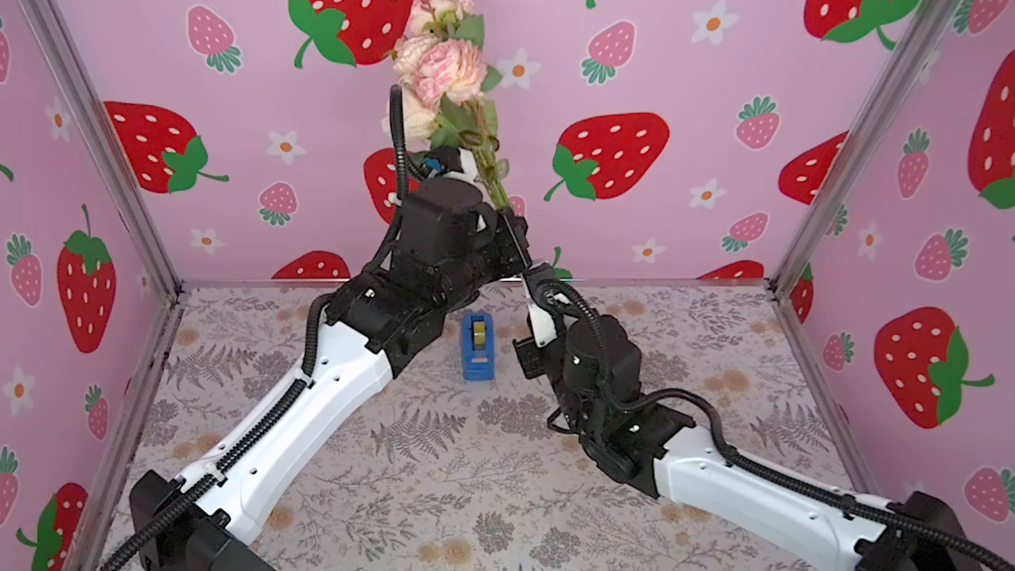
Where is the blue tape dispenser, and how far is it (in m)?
(479, 329), 1.085 m
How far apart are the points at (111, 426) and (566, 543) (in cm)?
75.7
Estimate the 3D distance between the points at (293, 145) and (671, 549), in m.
0.84
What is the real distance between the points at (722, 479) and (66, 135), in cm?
98.0
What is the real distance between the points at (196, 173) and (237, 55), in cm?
22.8
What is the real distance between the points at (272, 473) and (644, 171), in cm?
86.0
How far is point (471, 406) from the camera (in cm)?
105.8
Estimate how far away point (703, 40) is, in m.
0.92
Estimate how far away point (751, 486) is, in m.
0.53
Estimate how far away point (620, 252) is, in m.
1.22
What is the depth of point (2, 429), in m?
0.80
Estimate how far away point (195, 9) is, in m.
0.89
